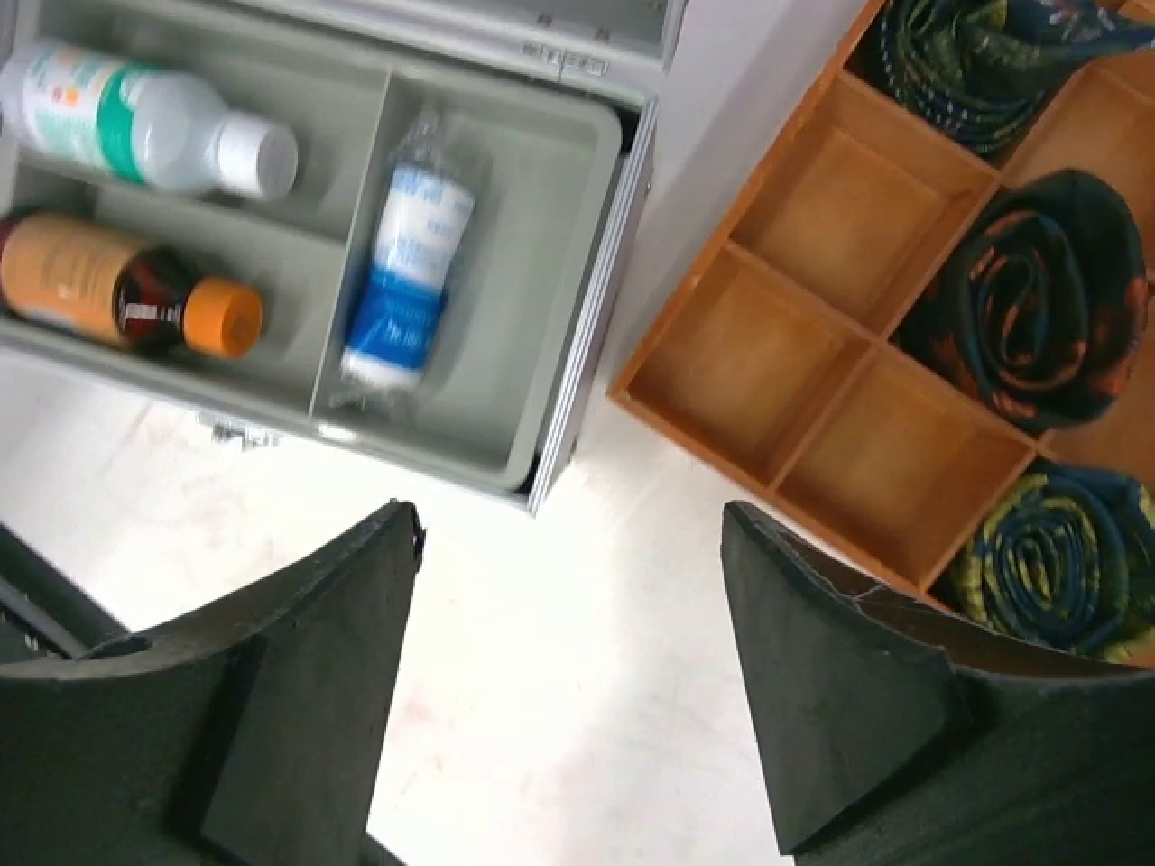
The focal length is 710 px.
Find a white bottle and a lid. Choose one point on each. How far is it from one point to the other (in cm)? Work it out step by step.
White bottle: at (147, 125), depth ≈ 24.9 cm
Lid: at (222, 311), depth ≈ 26.7 cm
Gap in the image plane ≈ 6.6 cm
Depth gap = 26.7 - 24.9 = 1.8 cm
Distance = sqrt(gap in the image plane^2 + depth gap^2) = sqrt(6.6^2 + 1.8^2) = 6.8 cm
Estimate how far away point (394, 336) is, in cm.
26.3
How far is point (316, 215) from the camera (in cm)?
28.3
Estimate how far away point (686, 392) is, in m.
0.363
